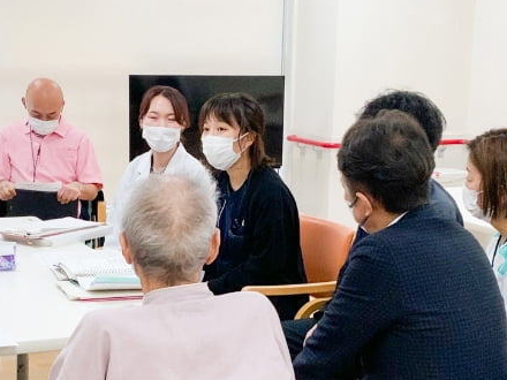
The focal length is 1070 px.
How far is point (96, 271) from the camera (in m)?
3.276
